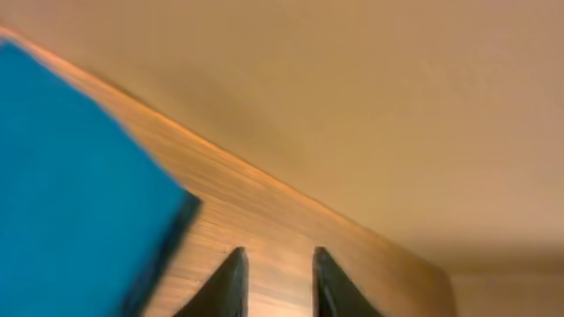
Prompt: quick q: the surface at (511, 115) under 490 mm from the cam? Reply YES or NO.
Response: YES.

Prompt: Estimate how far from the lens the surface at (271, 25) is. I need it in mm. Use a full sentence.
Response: The depth of the surface at (271, 25) is 316 mm.

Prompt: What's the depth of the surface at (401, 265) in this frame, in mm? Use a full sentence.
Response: The camera sees the surface at (401, 265) at a depth of 828 mm.

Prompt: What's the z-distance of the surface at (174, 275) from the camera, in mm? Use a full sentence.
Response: The camera sees the surface at (174, 275) at a depth of 406 mm.

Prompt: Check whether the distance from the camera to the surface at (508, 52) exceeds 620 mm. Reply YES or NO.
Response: NO.

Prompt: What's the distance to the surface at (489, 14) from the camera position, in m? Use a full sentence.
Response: The surface at (489, 14) appears at a camera distance of 0.269 m.

